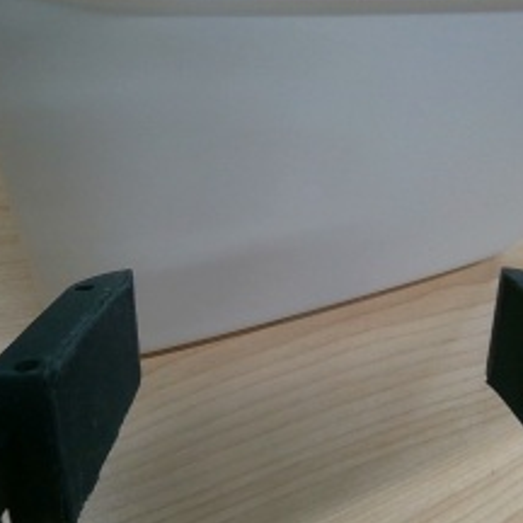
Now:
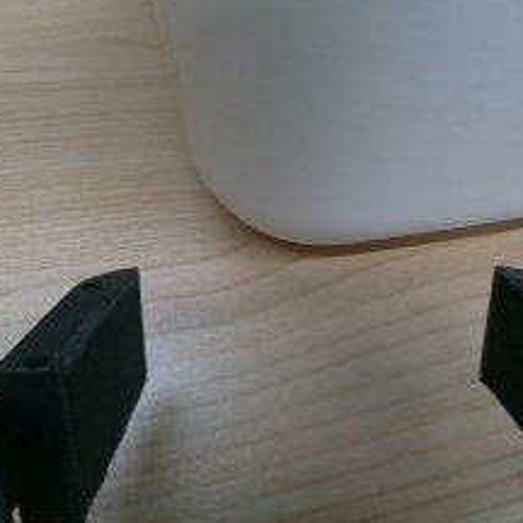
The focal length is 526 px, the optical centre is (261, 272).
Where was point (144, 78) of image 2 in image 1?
[9, 236]
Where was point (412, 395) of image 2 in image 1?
[189, 444]
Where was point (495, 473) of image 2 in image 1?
[236, 484]
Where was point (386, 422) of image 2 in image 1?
[172, 462]
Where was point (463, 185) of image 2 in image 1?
[208, 315]
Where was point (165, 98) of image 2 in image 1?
[26, 251]
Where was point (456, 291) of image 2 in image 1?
[221, 374]
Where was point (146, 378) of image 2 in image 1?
hidden
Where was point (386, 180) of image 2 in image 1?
[158, 319]
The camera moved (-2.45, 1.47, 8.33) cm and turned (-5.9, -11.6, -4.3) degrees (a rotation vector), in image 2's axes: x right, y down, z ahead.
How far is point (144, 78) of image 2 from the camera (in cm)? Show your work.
Match in image 1: (9, 236)
Lens distortion: small
Corrected for the turn = (9, 236) rotated by (5.9, 11.6, 4.3) degrees = (132, 171)
Disparity in y = 171 - 78 = 93 px
Pixels from centre = 171 - 272 = -101 px
Depth = (focal length * move down - pixels from centre * move ahead) / disparity = (526 * 1.47 - (-101) * 8.33) / 93 = (773.22 - (-841.33)) / 93 = 1614.55 / 93 = 17.4 cm
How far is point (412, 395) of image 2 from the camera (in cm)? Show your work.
Match in image 1: (189, 444)
Lens distortion: small
Corrected for the turn = (189, 444) rotated by (5.9, 11.6, 4.3) degrees = (286, 383)
Disparity in x = 286 - 412 = -126 px
Pixels from centre = 286 - 261 = 25 px
Depth = (focal length * move right - pixels from centre * move ahead) / disparity = (526 * (-2.45) - 25 * 8.33) / (-126) = (-1288.7 - 208.25) / (-126) = -1496.95 / (-126) = 11.9 cm
